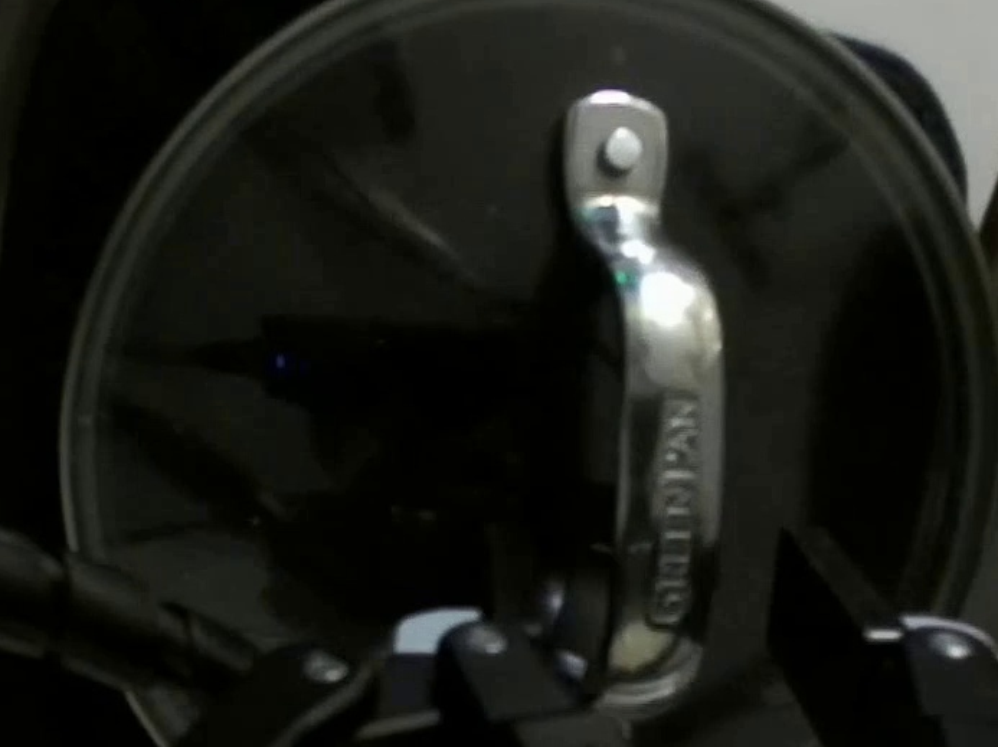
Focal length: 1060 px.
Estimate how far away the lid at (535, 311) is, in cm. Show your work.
Real size ~ 16.6 cm
Edges: (100, 265), (990, 361)
Size in pixels = sqrt((990 - 100)**2 + (361 - 265)**2) = 895 px
Distance from the camera = focal length * real size / size in pixels = 1060 * 16.6 / 895 = 19.7 cm
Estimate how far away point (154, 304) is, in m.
0.181
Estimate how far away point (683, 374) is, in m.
0.161
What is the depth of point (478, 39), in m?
0.182
